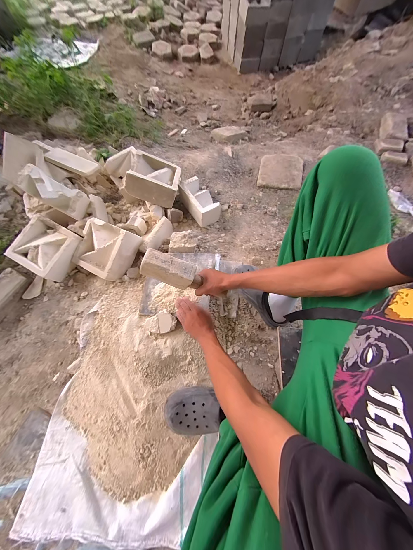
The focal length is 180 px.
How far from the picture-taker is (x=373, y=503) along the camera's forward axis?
5.92 inches

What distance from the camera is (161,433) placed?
51.7 cm

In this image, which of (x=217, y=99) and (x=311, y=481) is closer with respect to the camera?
(x=311, y=481)

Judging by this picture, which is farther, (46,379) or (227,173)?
(227,173)

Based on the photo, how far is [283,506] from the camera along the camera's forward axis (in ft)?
0.561

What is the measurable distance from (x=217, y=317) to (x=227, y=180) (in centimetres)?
70.2

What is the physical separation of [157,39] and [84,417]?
9.458 feet

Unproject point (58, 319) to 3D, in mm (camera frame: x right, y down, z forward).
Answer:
(-555, 168, 676)

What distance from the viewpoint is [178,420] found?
18.71 inches

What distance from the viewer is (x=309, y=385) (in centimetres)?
32.3

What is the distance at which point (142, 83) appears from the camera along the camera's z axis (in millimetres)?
1587

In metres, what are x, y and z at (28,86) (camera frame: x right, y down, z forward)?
(-0.957, -1.018, 0.970)

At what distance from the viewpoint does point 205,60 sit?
1.758 meters

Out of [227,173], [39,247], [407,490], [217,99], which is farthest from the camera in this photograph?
[217,99]

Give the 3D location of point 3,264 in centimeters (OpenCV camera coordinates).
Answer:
(-84.7, -4.2, 75.2)

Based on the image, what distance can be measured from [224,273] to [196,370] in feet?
1.102

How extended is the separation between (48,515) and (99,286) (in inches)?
24.85

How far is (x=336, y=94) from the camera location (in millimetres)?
1151

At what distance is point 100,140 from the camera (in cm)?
101.4

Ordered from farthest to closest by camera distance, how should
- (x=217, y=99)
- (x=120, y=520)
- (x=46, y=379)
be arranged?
1. (x=217, y=99)
2. (x=46, y=379)
3. (x=120, y=520)

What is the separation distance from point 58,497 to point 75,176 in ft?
3.785

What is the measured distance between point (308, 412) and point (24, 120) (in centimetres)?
187.5

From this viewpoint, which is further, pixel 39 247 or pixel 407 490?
pixel 39 247
